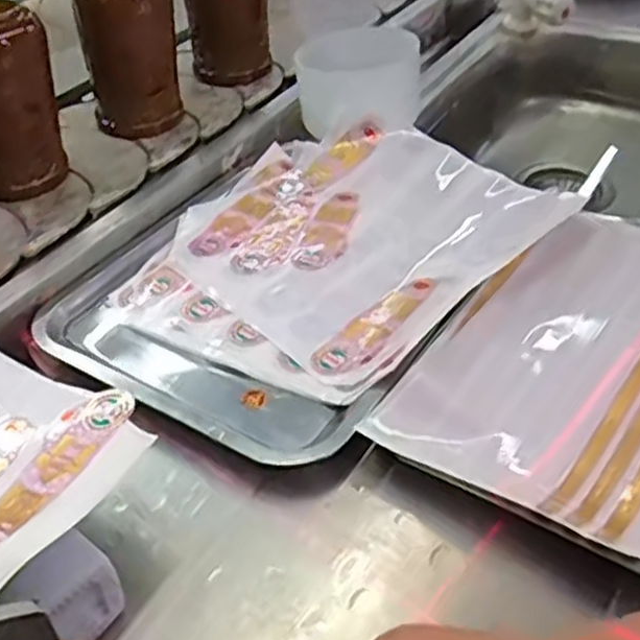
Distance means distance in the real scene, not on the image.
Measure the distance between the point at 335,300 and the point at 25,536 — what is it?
11.73 inches

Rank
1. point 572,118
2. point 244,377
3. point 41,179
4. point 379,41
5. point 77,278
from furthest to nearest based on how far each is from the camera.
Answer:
point 572,118 → point 379,41 → point 41,179 → point 77,278 → point 244,377

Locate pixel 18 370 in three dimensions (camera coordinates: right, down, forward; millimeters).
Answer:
(-182, 30, 449)

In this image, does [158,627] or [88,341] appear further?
[88,341]

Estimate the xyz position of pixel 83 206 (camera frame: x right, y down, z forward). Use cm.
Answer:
(-20.9, -10.0, 65.3)

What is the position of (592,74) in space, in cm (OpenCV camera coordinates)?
(37.9, -34.4, 108.1)

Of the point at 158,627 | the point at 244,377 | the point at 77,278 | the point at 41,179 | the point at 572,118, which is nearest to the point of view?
the point at 158,627

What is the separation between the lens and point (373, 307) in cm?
57.6

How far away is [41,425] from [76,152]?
0.418m

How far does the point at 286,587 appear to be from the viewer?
1.349 ft

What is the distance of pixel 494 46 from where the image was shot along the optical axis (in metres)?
1.056

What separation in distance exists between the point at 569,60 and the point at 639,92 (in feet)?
0.349

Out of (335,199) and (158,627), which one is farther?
(335,199)

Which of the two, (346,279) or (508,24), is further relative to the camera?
(508,24)

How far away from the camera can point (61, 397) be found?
43.3cm

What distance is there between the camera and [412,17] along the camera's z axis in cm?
106.7

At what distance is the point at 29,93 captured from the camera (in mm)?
634

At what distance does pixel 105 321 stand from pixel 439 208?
1.000 feet

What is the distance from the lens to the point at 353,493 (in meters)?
0.455

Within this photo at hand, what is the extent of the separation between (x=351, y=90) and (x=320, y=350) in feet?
1.060

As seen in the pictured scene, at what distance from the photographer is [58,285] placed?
23.41 inches

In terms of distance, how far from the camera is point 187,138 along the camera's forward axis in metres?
0.751

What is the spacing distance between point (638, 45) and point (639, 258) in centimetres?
53.8
